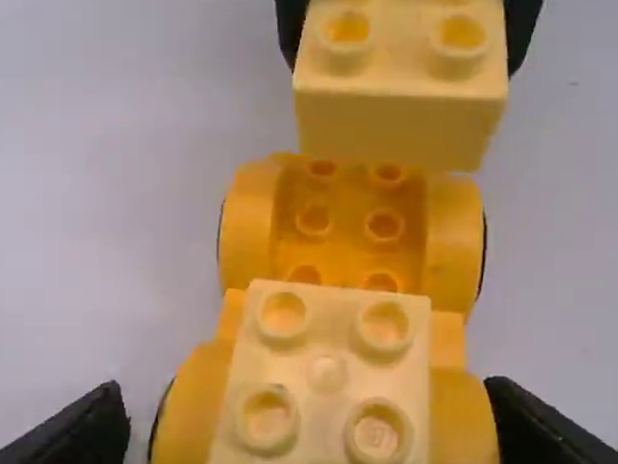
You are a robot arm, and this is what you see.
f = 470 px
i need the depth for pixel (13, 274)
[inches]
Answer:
approx. 5.2 inches
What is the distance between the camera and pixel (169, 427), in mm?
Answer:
approx. 76 millimetres
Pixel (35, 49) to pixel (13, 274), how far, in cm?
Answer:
approx. 11.1 centimetres
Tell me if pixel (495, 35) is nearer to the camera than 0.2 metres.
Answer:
yep
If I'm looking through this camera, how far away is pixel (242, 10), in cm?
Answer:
approx. 20.0 centimetres
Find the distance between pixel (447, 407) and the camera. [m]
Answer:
approx. 0.075 metres
